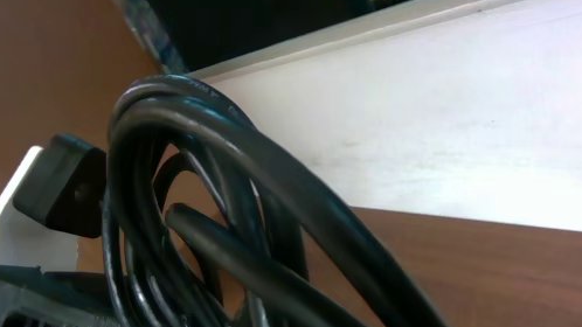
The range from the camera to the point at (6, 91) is 785 mm.
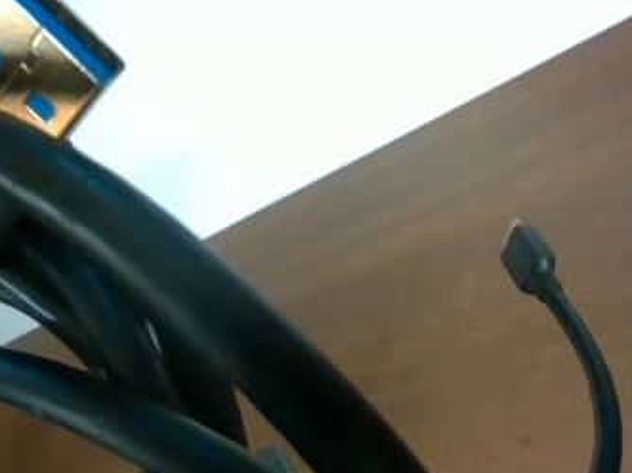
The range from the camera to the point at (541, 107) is 586 mm.
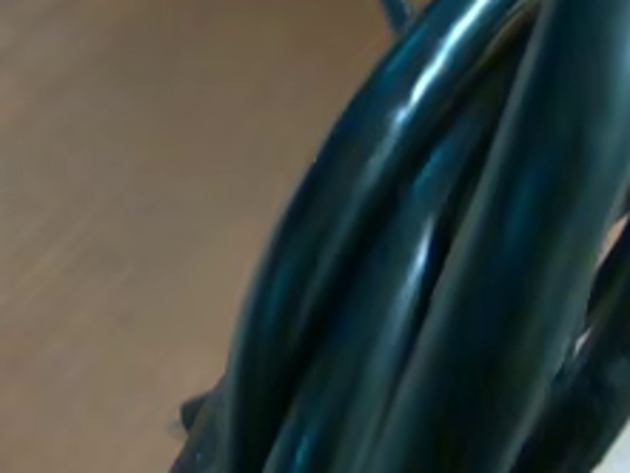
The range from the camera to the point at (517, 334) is 65 mm.
